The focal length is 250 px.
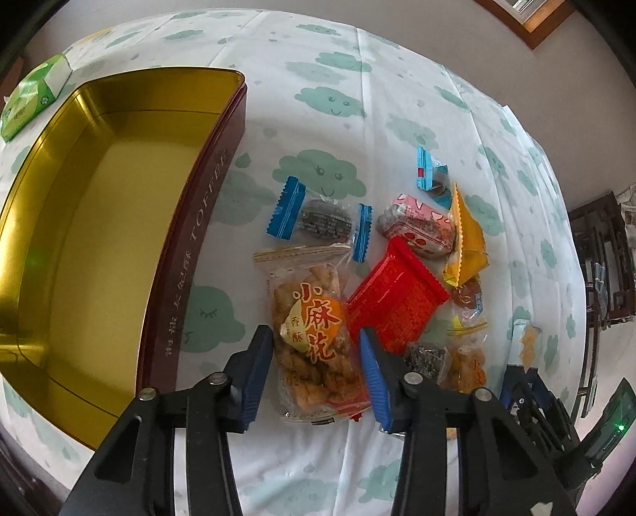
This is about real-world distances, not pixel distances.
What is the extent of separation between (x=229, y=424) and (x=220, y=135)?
13.1 centimetres

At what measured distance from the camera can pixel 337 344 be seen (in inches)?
4.39

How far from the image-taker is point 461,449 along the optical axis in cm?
5.1

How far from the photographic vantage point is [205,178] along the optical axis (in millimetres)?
111

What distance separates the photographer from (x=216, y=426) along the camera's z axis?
2.13 inches

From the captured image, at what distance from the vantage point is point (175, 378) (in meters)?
0.116

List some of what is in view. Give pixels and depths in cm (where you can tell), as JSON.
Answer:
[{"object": "open gold toffee tin", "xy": [99, 222]}, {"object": "pink packet", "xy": [417, 222], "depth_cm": 14.4}, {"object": "green tissue pack", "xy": [32, 95]}, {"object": "small blue packet", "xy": [431, 171], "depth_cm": 16.6}, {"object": "cloud-print cloth", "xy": [358, 99], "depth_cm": 20.1}, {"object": "orange packet", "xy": [467, 242], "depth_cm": 13.9}]

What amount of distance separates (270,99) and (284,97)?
1.2 centimetres

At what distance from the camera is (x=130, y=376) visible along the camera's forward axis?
10.9 centimetres

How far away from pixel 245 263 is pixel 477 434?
0.141m

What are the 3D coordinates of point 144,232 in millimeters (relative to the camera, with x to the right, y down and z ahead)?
(-112, -25, 131)

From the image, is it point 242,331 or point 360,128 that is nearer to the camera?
point 242,331

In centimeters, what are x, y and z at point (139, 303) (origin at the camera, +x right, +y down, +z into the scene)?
(-10.9, 2.1, 12.1)

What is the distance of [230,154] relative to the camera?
14.6cm

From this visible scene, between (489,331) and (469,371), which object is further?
(489,331)

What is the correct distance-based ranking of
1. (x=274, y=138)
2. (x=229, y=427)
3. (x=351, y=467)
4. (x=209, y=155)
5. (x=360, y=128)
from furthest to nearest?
(x=360, y=128) > (x=274, y=138) > (x=351, y=467) > (x=209, y=155) > (x=229, y=427)

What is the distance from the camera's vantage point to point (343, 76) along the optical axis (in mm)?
208
